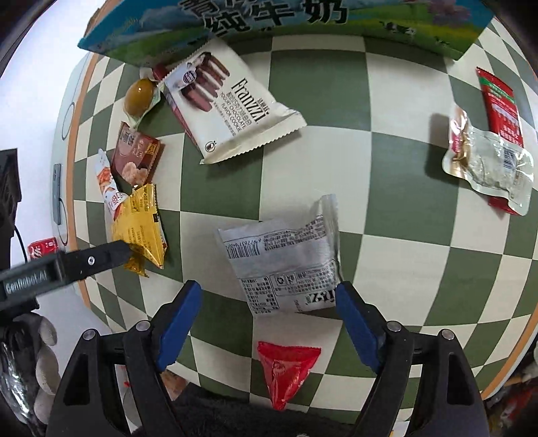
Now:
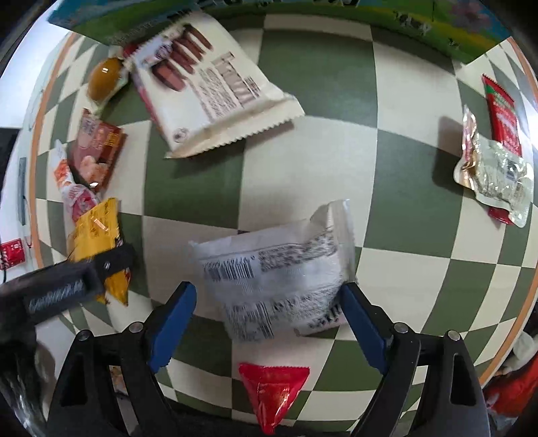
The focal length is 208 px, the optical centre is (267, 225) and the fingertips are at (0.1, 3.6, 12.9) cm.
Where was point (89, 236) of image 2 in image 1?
[130, 231]
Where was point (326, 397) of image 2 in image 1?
[336, 382]
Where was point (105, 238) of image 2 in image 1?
[147, 232]
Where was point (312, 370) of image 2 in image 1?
[323, 351]
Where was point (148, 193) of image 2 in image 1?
[184, 193]
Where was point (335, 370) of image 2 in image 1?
[345, 353]
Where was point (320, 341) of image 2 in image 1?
[329, 321]
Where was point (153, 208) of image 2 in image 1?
[189, 205]
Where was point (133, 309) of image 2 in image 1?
[164, 294]
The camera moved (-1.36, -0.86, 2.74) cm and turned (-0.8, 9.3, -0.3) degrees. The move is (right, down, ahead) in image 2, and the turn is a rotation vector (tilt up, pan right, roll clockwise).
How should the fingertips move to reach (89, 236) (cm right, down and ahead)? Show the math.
Same point in image 1: (130, 231)
Lens distortion: too large to triangulate
Depth: about 14.0 cm
Right of the camera: about -16.6 cm
Down from the camera: about 1.0 cm
Offset = (right, down, depth) - fingertips = (-16.6, 1.0, 14.0) - (0.1, 3.6, 12.9) = (-16.7, -2.6, 1.1) cm
Between the fingers? no
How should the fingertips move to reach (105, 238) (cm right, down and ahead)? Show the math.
Same point in image 1: (147, 232)
Lens distortion: too large to triangulate
Depth: about 14.0 cm
Right of the camera: about -14.0 cm
Down from the camera: about 1.1 cm
Offset = (right, down, depth) - fingertips = (-14.0, 1.1, 14.0) - (0.1, 3.6, 12.9) = (-14.1, -2.5, 1.1) cm
Between the fingers? no
